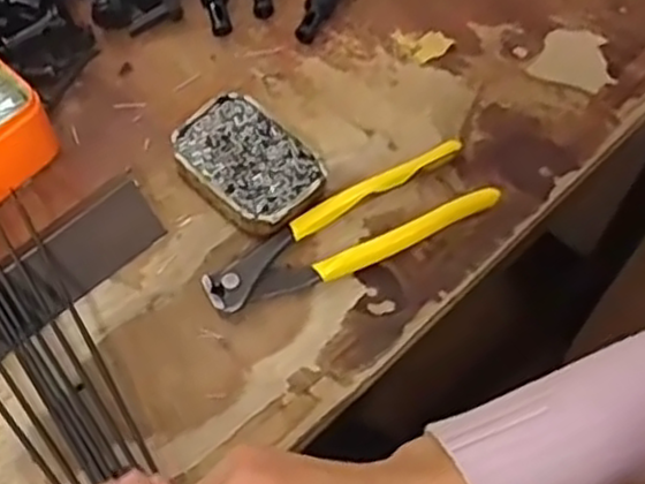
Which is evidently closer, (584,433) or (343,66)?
(584,433)

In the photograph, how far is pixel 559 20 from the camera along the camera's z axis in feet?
1.763

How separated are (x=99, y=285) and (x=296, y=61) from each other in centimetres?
19.4

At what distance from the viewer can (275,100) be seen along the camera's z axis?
51.1 cm

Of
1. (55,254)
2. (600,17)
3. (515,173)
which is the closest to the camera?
(55,254)

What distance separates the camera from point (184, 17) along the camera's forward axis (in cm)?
55.6

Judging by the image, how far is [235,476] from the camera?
33.2 centimetres

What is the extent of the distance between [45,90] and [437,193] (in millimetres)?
249

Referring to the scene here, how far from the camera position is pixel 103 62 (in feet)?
1.756

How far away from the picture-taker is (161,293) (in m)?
0.453

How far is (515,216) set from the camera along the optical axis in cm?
47.6

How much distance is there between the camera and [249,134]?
1.589 ft

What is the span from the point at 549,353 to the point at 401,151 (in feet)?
2.330

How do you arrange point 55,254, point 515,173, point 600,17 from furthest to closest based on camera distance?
1. point 600,17
2. point 515,173
3. point 55,254

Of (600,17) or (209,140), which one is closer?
(209,140)

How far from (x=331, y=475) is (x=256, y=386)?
9.0 cm

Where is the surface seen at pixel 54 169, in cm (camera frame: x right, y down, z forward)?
(-16.5, -4.5, 49.1)

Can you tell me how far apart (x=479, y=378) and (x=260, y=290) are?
30.89 inches

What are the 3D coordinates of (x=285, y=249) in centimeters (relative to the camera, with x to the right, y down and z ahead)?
(-2.2, 0.5, 46.7)

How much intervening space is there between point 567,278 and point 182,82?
2.275 feet

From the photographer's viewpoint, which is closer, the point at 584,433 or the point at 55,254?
the point at 584,433

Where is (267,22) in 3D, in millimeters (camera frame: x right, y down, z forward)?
(-38, -143, 546)

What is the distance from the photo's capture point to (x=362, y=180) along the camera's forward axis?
49.0cm
